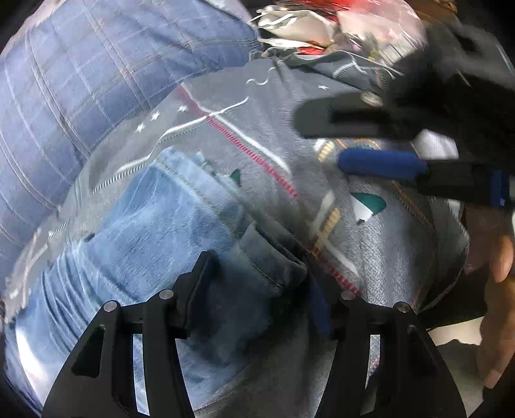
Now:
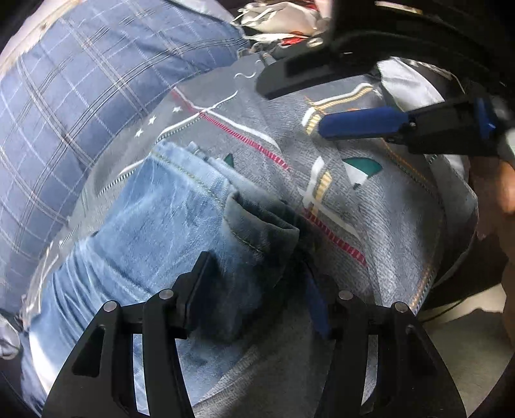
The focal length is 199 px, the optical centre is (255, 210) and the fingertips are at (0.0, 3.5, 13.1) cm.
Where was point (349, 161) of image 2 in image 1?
[357, 195]
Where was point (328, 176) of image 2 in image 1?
[336, 212]
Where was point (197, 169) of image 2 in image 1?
[207, 188]
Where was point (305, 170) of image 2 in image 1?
[314, 202]
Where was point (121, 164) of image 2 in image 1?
[119, 160]
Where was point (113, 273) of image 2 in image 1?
[109, 284]
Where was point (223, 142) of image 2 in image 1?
[230, 155]
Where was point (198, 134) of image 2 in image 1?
[204, 141]
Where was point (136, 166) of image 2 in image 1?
[136, 167]
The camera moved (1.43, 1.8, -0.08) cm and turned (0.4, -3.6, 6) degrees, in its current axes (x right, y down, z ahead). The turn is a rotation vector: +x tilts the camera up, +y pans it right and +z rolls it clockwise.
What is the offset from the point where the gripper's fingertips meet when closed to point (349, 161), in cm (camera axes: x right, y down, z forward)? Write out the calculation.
Same point in image 1: (357, 195)
Lens distortion: too large to triangulate
Estimated depth ≈ 12.9 cm
Right of the camera ≈ 6.8 cm
Down from the camera ≈ -3.5 cm
From the fingertips = (right, down, depth) - fingertips = (6.8, -3.5, 12.9) - (0.0, 3.5, 13.1) = (6.8, -7.0, -0.2) cm
Between the fingers? no
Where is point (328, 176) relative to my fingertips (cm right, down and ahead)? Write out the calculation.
Same point in image 1: (336, 212)
Lens distortion: small
Without the rotation = (336, 212) rotated by (-0.4, 3.6, -6) degrees = (351, 204)
Shift in y = 204 - 176 = 28 px
Pixels from centre = 204 - 210 = -6 px
Depth = (focal length × move down - pixels from centre × move ahead) / shift = (199 × 1.8 - (-6) × (-0.08)) / 28 = (358.2 - 0.48) / 28 = 357.72 / 28 = 12.8 cm
Right of the camera ≈ 5.0 cm
Down from the camera ≈ -2.3 cm
From the fingertips = (right, down, depth) - fingertips = (5.0, -2.3, 12.8) - (0.0, 3.5, 13.1) = (5.0, -5.8, -0.3) cm
Between the fingers? no
